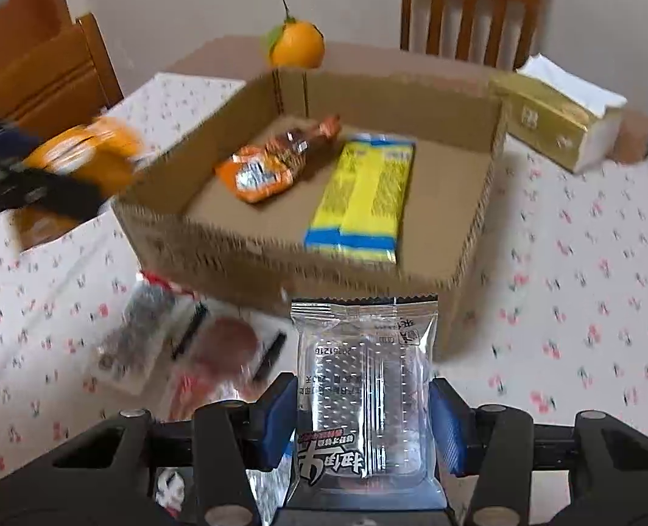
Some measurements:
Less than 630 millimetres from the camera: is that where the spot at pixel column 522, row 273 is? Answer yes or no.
Yes.
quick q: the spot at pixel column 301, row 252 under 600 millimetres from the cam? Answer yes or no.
Yes.
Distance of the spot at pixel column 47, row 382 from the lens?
299 millimetres.
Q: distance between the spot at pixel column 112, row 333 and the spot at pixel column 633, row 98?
1347 millimetres.
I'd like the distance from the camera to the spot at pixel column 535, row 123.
427 millimetres.
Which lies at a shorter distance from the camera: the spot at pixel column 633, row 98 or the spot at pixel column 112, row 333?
The spot at pixel column 112, row 333.
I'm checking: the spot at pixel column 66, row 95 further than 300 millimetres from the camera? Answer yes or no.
Yes.
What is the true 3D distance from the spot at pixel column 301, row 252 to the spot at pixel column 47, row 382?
231 millimetres.
